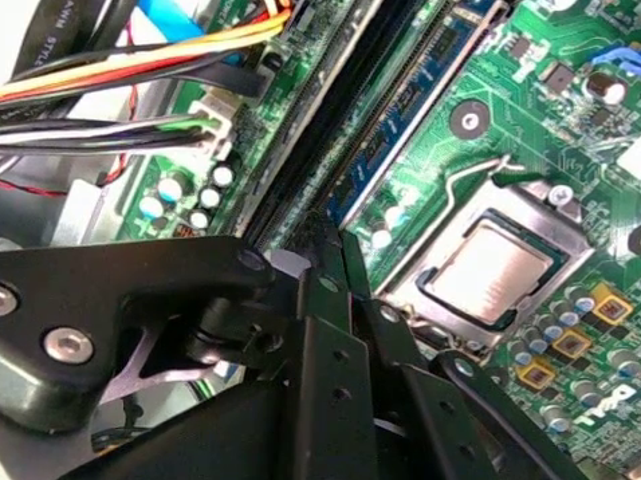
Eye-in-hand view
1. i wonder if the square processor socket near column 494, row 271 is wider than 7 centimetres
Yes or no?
No.
